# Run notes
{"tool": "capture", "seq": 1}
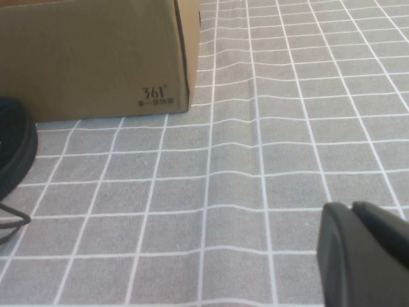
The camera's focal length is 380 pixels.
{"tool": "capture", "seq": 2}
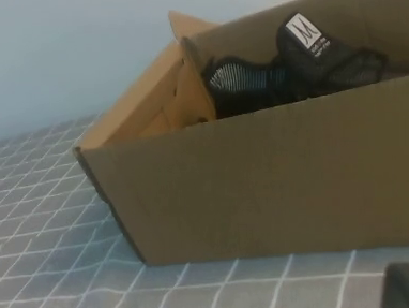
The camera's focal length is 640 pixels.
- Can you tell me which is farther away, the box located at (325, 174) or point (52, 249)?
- point (52, 249)
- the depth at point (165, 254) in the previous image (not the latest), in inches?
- 10.8 inches
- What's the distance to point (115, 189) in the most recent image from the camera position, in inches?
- 20.0 inches
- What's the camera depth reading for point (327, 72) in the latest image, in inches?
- 21.5 inches
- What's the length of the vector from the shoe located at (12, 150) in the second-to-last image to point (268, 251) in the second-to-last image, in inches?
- 9.8 inches
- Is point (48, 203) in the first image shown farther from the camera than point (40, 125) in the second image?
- no
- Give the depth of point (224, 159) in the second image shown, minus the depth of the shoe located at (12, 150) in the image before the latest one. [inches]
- 3.5 inches
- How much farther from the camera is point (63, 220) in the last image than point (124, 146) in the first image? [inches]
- 13.5 inches
